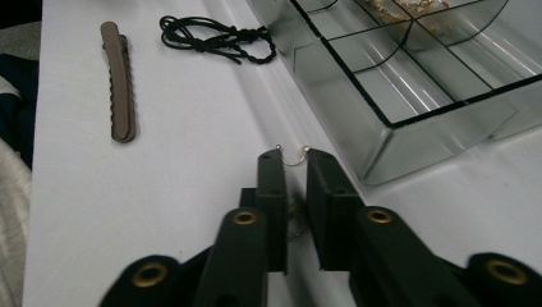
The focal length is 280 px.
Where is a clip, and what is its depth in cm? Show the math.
Position in the image: (115, 41)
Endpoints: (110, 82), (130, 80)
Size in pixels = √((130 - 110)² + (82 - 80)²) = 20 px
Actual size ≈ 1.0 cm
Distance = focal length · actual size / size in pixels = 280 · 1.0 / 20 = 14.0 cm
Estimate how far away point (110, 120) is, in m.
0.136
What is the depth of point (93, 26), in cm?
17.7
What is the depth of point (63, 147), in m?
0.128
